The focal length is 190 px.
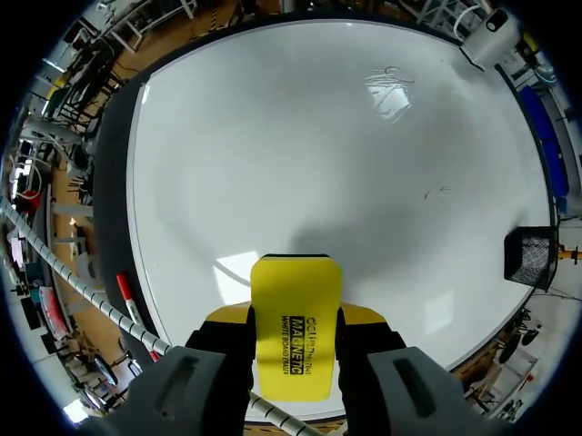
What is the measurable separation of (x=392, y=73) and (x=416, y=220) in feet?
0.63

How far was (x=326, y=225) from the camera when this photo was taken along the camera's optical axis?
16.6 cm

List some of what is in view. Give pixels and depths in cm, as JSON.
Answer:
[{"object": "yellow eraser", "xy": [296, 331], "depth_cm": 8.8}]

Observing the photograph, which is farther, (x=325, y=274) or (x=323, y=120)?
(x=323, y=120)

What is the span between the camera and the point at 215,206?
6.75 inches

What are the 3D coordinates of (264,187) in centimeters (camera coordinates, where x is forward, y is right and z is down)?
(17.0, -2.9, -3.2)

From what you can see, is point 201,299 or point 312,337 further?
point 201,299

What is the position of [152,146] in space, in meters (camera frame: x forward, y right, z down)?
(0.179, -0.182, -0.096)

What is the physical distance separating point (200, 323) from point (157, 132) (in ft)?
0.78

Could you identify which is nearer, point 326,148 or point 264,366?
point 264,366

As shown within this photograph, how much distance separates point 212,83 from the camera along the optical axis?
178mm

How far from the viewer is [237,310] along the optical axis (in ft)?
0.28

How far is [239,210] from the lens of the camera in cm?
17.0

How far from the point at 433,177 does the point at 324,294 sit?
172mm

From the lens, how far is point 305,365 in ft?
0.28

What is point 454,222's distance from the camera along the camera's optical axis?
159 mm

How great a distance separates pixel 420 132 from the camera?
0.16 metres

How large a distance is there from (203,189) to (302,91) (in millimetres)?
147
